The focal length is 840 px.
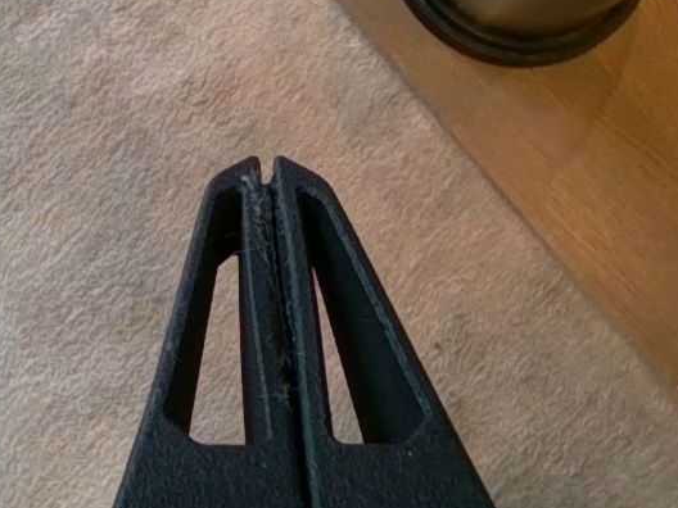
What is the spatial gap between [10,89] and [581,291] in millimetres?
501

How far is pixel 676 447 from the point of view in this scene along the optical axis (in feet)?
2.401

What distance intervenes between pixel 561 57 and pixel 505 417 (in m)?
0.307

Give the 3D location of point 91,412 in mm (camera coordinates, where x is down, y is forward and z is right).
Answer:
(126, 643, -196)

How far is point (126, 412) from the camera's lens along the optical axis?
25.53 inches

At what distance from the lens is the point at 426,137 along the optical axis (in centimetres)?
72.2

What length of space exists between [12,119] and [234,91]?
187 mm

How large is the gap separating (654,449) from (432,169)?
0.287m

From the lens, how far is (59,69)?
66.7 cm

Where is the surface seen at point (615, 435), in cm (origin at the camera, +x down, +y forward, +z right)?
(14.6, 72.3, 21.8)

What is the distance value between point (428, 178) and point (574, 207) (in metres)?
0.126

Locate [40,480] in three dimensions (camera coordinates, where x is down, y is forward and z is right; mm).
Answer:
(179, 630, -234)

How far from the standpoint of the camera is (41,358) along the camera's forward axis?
64.0cm

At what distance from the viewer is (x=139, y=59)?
2.236 ft

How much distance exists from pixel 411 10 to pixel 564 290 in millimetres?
269

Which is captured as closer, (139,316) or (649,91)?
(139,316)

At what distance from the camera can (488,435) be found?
70.3cm

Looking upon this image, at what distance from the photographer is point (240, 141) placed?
685 millimetres

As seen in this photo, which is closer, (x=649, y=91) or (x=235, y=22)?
(x=235, y=22)

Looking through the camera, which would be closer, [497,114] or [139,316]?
[139,316]

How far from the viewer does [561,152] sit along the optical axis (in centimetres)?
74.6
